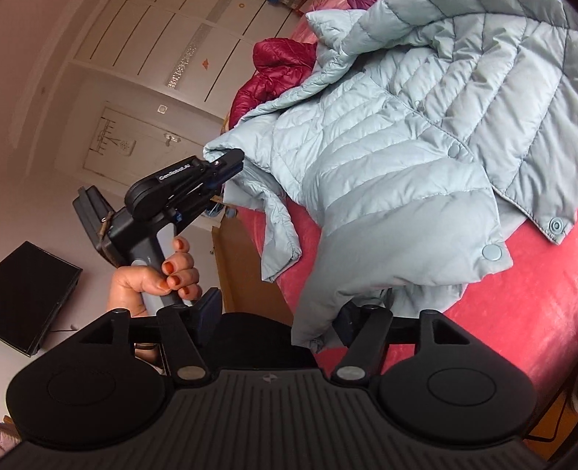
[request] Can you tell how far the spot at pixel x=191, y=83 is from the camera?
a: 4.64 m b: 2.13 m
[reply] b
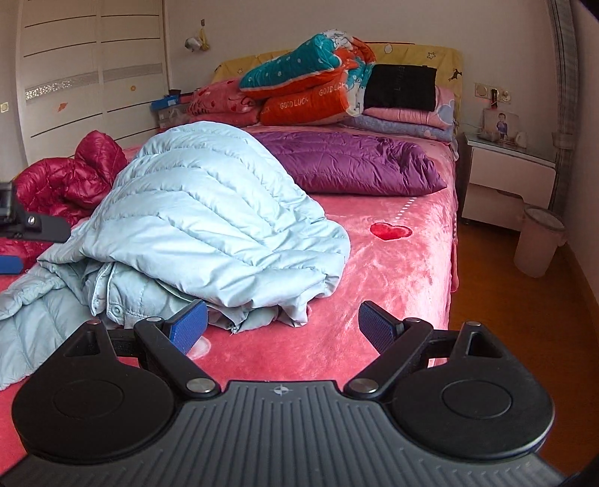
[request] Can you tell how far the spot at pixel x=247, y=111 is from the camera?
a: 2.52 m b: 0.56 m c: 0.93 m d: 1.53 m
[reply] d
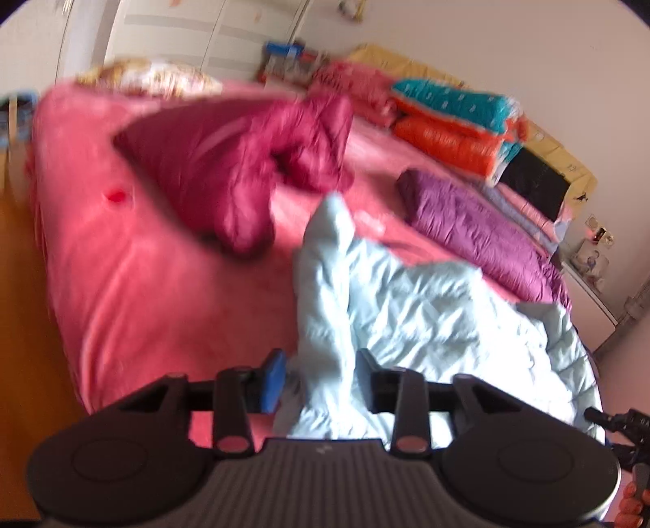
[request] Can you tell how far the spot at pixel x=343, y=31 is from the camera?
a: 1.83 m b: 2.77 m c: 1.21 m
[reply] a
